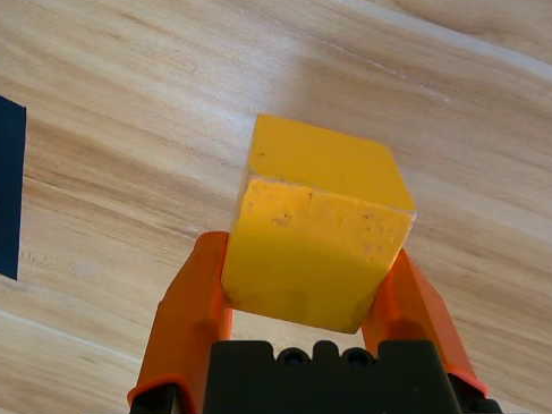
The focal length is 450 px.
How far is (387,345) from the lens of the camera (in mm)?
82

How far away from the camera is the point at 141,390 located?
0.09 metres

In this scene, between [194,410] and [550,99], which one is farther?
[550,99]

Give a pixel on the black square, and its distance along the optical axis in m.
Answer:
(2,180), 0.216 m

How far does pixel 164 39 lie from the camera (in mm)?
176

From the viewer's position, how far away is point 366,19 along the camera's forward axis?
163 millimetres

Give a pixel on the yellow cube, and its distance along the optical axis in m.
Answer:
(315, 222), 0.107 m

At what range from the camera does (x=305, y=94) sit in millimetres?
178

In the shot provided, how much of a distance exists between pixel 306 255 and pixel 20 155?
0.16 metres

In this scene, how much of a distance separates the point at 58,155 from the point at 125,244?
2.06 inches

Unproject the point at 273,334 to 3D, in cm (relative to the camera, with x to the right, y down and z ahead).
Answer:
(-0.1, 6.7, 23.4)

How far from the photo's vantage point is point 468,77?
0.17m

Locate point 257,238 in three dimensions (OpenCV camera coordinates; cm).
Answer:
(-0.5, 0.8, 11.0)

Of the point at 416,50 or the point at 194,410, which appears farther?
the point at 416,50

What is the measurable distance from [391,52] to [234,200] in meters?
0.09

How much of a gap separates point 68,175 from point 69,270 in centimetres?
5.7

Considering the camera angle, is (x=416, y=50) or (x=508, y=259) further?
(x=508, y=259)

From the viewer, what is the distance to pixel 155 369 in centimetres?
9.1

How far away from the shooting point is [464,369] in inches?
3.60
